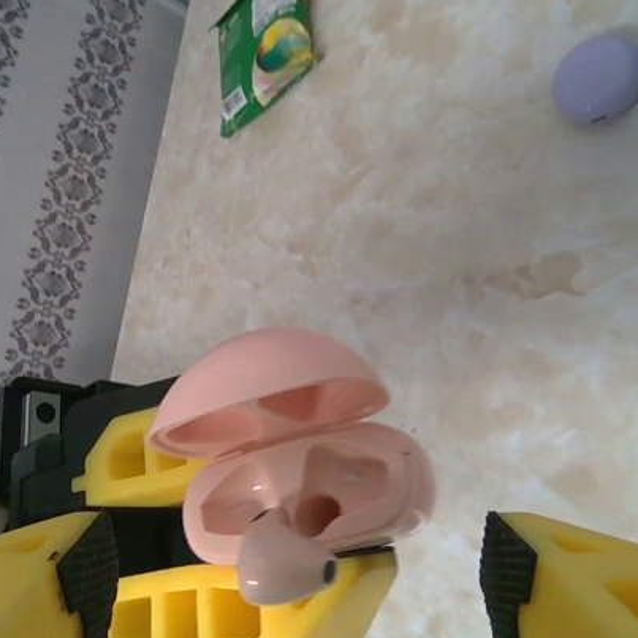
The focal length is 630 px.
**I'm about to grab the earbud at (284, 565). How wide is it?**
1.4 centimeters

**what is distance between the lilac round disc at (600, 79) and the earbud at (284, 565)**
33.6 centimeters

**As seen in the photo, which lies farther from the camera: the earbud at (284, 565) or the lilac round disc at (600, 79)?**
The lilac round disc

